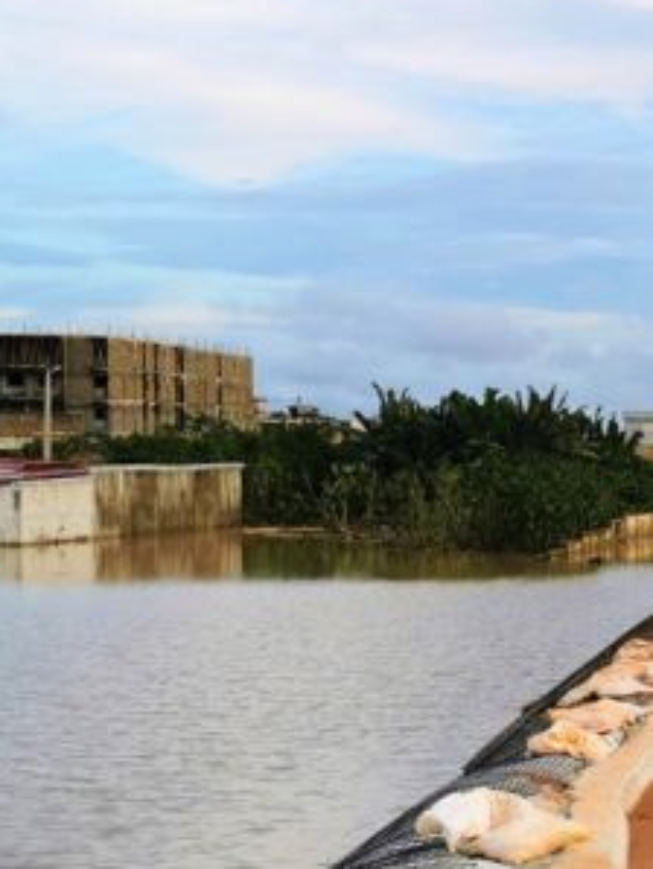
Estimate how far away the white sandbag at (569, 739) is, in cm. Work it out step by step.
Edge pixels: (532, 735), (617, 747)
Physical size ≈ 31.9 cm
Size in pixels = √((617 - 532)² + (747 - 735)²) = 86 px
Focal length ≈ 2300 px
Distance = focal length × physical size / size in pixels = 2300 × 31.9 / 86 = 853.1 cm
